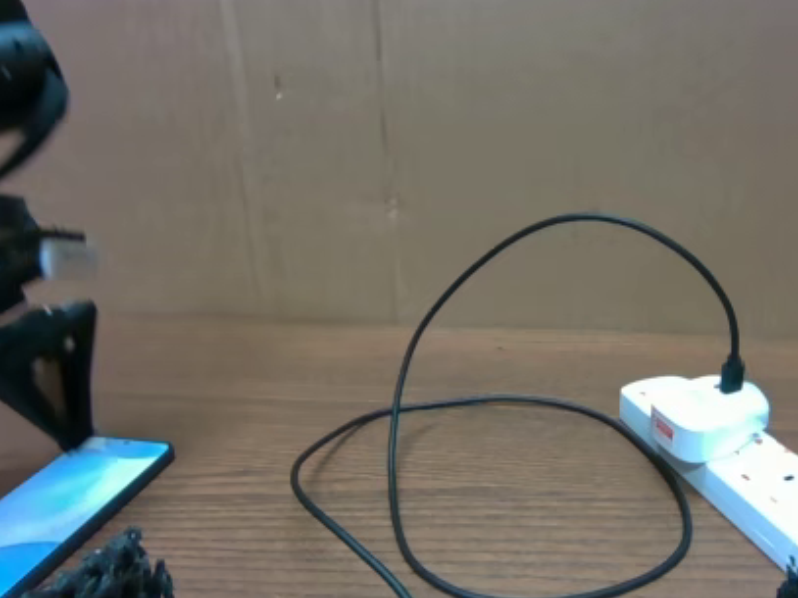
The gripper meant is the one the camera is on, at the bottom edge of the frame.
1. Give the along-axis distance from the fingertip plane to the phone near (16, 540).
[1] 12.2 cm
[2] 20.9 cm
[2] 20.9 cm
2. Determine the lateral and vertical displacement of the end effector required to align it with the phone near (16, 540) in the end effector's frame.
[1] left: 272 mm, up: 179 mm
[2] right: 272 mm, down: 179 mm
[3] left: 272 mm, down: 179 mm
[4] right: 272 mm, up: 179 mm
[3] left: 272 mm, down: 179 mm
